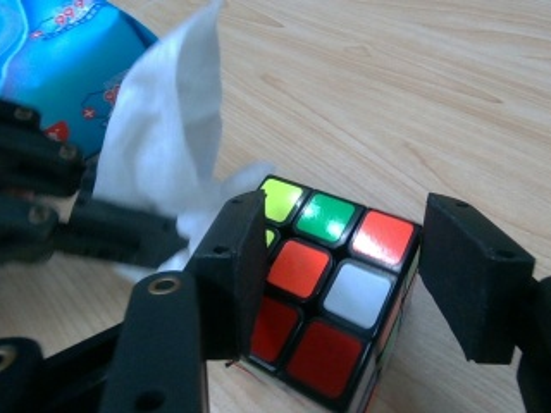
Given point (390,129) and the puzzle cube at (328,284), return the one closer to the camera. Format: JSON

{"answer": "puzzle cube at (328,284)"}

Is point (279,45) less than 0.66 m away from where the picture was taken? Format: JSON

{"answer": true}

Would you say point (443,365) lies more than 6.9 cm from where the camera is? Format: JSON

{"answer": true}

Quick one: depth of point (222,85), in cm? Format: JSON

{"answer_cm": 26.6}

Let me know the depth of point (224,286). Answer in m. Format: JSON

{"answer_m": 0.071}

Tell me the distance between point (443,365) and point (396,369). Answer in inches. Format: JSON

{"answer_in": 0.7}

